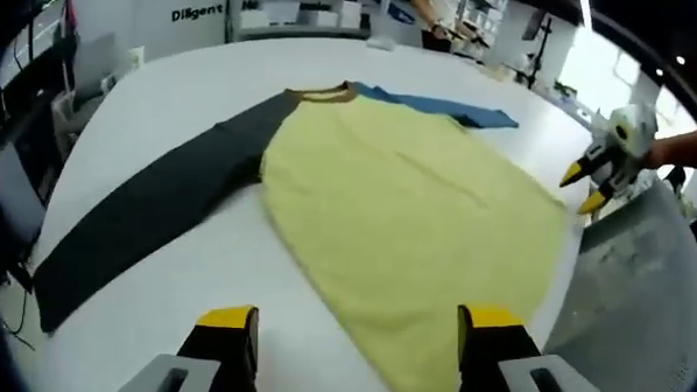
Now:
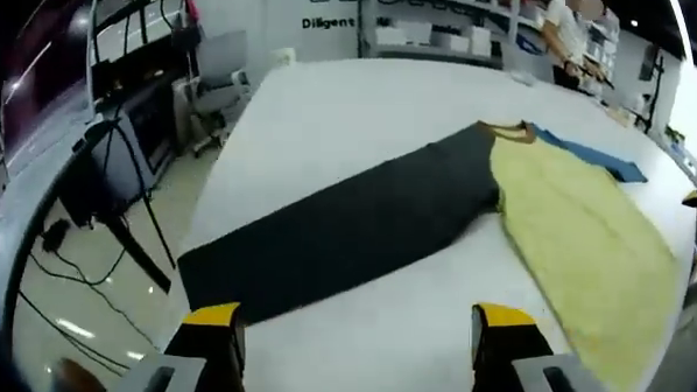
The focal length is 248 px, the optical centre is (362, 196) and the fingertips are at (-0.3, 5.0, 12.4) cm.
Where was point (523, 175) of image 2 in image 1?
[316, 134]
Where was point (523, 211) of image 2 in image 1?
[293, 174]
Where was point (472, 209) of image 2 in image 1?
[223, 184]
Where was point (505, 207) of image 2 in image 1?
[264, 173]
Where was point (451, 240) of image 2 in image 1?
[199, 221]
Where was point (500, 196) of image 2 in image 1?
[261, 163]
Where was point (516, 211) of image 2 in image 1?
[279, 175]
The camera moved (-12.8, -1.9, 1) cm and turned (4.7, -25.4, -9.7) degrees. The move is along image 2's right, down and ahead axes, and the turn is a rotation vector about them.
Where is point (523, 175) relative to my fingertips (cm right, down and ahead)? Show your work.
Same point in image 1: (316, 134)
Lens distortion: too large to triangulate
Depth ≈ 27.0 cm
Right of the camera ≈ 20.7 cm
Down from the camera ≈ -2.7 cm
Offset = (right, down, depth) - fingertips = (20.7, -2.7, 27.0) - (-0.3, 5.0, 12.4) = (21.0, -7.7, 14.6) cm
Would closing now pinch that exact spot? no
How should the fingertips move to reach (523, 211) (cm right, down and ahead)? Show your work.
Same point in image 1: (293, 174)
Lens distortion: too large to triangulate
Depth ≈ 22.1 cm
Right of the camera ≈ 17.0 cm
Down from the camera ≈ 1.6 cm
Offset = (right, down, depth) - fingertips = (17.0, 1.6, 22.1) - (-0.3, 5.0, 12.4) = (17.3, -3.4, 9.7) cm
Would closing now pinch that exact spot? no
